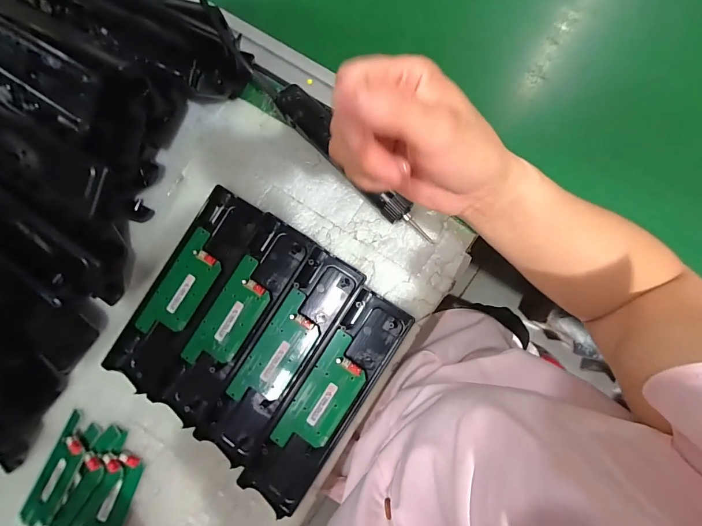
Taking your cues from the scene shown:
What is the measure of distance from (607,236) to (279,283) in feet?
1.01

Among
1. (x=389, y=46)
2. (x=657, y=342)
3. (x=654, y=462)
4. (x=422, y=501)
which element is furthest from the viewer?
(x=389, y=46)

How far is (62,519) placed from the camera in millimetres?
386

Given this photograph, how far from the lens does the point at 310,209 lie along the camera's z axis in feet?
1.33

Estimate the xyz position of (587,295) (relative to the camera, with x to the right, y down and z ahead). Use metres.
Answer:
(0.186, 0.026, 0.270)

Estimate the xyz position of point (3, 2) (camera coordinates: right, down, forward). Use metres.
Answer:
(-0.361, -0.272, 0.358)

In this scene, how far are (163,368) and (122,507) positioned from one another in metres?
0.16

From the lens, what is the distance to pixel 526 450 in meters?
0.18

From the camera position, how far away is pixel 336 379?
37.3cm

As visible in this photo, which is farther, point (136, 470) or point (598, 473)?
point (136, 470)

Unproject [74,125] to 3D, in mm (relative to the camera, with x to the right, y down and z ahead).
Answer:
(-255, -127, 318)

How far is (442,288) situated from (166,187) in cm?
35.7

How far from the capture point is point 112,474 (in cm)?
38.5

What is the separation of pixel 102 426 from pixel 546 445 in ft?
1.52

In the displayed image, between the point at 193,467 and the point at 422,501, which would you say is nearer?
the point at 422,501

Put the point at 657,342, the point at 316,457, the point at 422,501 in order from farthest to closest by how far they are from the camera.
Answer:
the point at 316,457
the point at 657,342
the point at 422,501

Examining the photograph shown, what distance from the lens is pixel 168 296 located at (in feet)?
1.32

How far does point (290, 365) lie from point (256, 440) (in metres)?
0.09

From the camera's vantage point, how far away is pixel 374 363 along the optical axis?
370 mm

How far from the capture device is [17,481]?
1.314 ft

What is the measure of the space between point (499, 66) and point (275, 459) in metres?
0.63

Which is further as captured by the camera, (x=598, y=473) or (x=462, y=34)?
(x=462, y=34)

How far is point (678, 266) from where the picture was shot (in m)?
0.26
